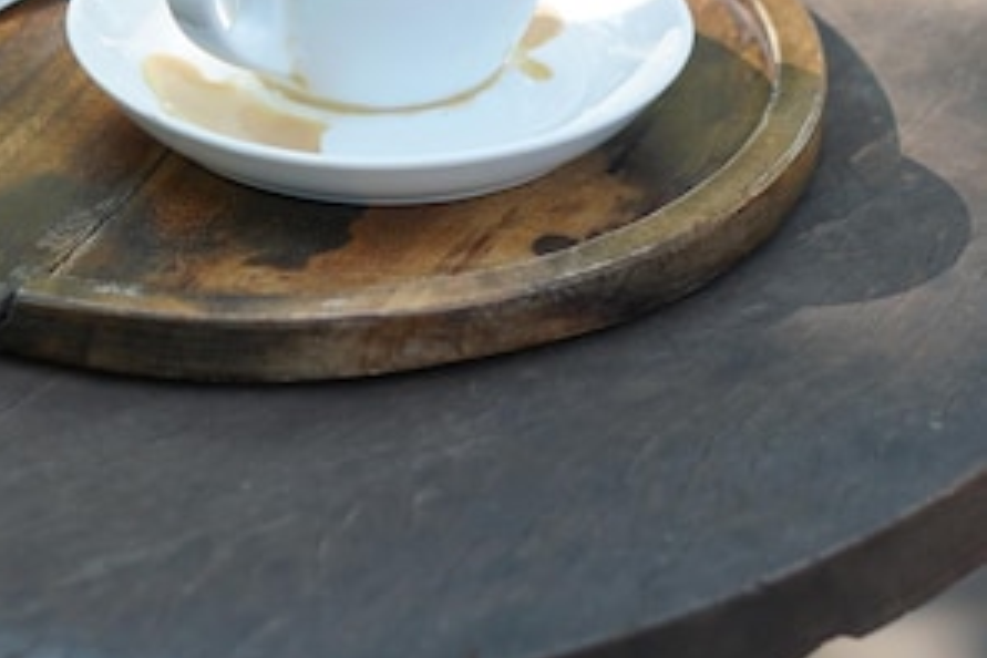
### The round wooden serving board @ (171, 237) and the white saucer @ (393, 147): distance?
A) 4.1 inches
B) 2.1 inches
B)

### Looking at this photo, what's the depth of the white saucer?
A) 54.5 inches
B) 36.9 inches
B)

